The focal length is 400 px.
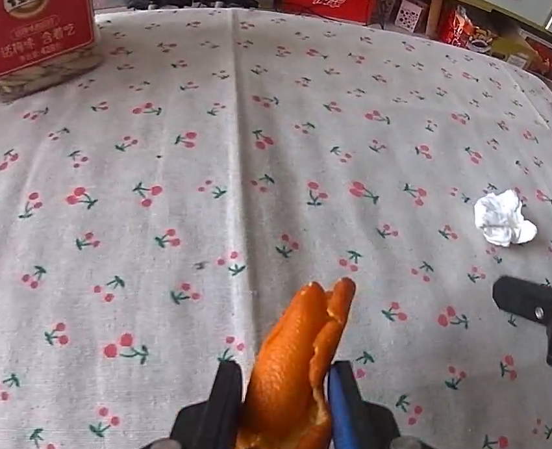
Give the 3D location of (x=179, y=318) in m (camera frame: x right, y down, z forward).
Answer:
(-0.040, 0.038, 0.160)

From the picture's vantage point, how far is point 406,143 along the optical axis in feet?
0.85

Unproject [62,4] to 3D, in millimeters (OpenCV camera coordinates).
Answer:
(-138, -148, 206)

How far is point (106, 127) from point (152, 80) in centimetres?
5.4

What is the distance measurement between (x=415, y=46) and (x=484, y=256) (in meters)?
0.24

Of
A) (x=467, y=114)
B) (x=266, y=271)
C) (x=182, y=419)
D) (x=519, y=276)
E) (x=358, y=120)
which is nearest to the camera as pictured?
(x=182, y=419)

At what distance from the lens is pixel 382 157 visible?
0.24 meters

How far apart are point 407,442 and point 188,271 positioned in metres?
0.12

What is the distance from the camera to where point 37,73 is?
0.23 metres

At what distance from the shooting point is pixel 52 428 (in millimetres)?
124

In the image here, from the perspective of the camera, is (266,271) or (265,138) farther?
(265,138)

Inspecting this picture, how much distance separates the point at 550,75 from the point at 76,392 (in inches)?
66.89

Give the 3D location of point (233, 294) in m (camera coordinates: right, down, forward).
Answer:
(-0.018, 0.030, 0.169)

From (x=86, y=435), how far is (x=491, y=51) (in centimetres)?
134.9

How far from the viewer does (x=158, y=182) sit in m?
0.20

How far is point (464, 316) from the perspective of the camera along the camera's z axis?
18.6cm

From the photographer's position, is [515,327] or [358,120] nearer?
[515,327]

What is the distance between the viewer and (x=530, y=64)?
1183 millimetres

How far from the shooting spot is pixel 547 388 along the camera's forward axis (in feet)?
0.54

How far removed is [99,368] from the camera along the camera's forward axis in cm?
14.2

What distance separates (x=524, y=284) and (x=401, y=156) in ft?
0.38

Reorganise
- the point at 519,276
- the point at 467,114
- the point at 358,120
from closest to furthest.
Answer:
1. the point at 519,276
2. the point at 358,120
3. the point at 467,114
